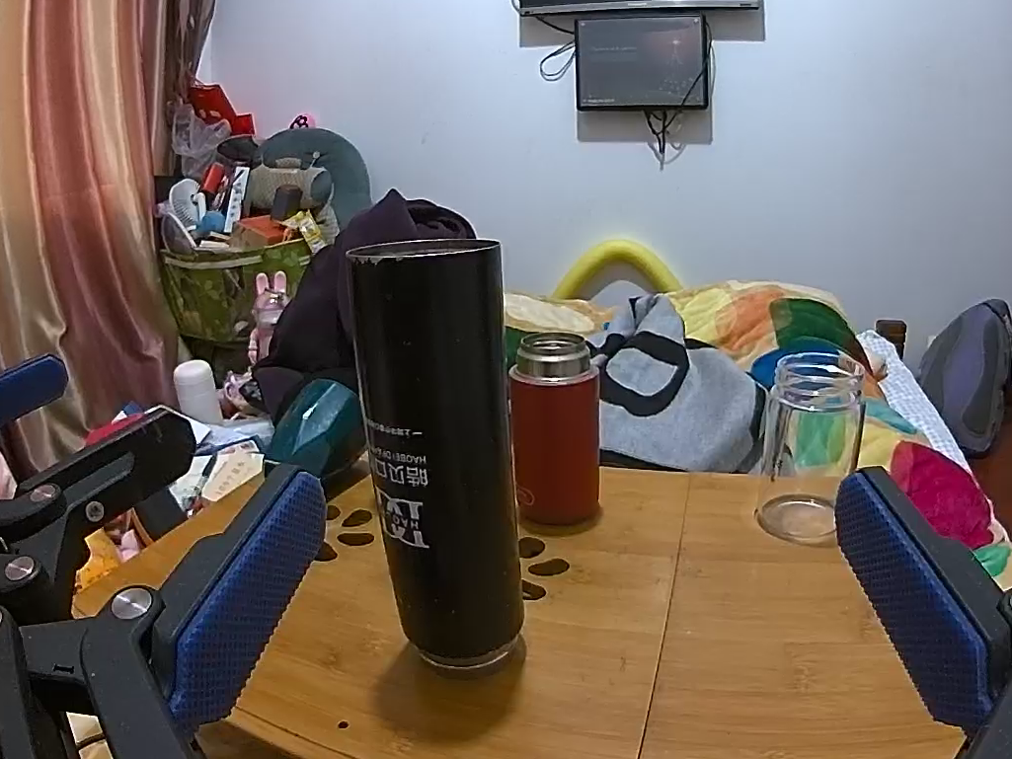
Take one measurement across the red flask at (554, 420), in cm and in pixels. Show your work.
True size ≈ 13.2 cm
Edge pixels: (554, 335), (554, 526)
Apparent size = 526 − 335 = 191 px
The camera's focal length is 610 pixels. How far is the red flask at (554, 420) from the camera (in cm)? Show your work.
Depth = focal length × true size ÷ apparent size = 610 × 13.2 ÷ 191 = 42.2 cm
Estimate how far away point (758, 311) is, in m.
1.05
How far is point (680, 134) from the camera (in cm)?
178.6
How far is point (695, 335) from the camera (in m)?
1.07
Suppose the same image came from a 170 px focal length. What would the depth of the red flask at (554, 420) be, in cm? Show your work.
Depth = focal length × true size ÷ apparent size = 170 × 13.2 ÷ 191 = 11.7 cm
